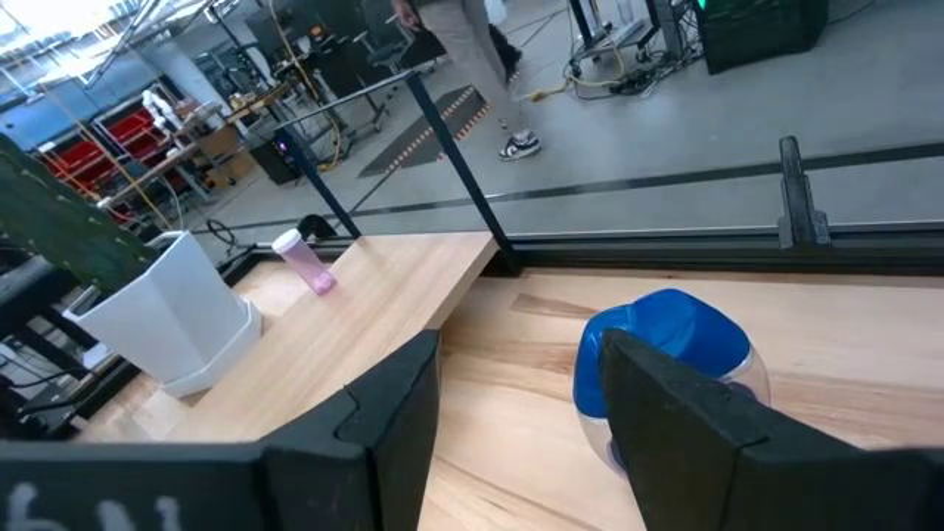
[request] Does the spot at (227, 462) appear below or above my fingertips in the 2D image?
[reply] The spot at (227, 462) appears below the fingertips in the 2D image.
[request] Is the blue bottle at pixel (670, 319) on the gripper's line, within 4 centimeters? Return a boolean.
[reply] False
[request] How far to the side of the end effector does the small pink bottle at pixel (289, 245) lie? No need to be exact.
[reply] For the small pink bottle at pixel (289, 245): 18 centimeters left.
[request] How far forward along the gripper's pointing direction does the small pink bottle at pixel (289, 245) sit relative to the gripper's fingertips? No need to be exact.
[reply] 31 centimeters.
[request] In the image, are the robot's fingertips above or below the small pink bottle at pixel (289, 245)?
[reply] The robot's fingertips appear below the small pink bottle at pixel (289, 245) in the image.
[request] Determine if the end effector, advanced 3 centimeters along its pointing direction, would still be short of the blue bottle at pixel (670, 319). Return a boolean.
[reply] True
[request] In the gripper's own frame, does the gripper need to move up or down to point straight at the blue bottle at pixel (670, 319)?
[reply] In the gripper frame, the vertical direction toward the blue bottle at pixel (670, 319) is down.
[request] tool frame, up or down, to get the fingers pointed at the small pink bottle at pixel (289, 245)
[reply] In the gripper's own frame, the vertical direction toward the small pink bottle at pixel (289, 245) is down.
